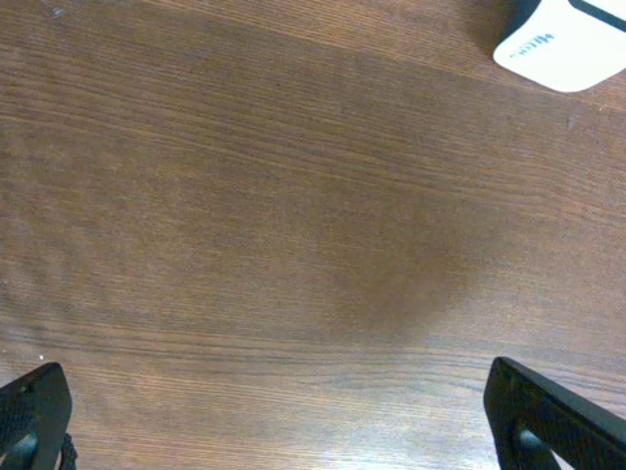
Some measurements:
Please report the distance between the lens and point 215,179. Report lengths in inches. 12.7 in
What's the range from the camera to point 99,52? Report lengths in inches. 11.8 in
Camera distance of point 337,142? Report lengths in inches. 13.6 in
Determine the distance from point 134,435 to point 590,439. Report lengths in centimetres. 32.9 cm
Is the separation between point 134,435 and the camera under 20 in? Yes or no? Yes
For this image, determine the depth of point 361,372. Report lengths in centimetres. 35.6 cm
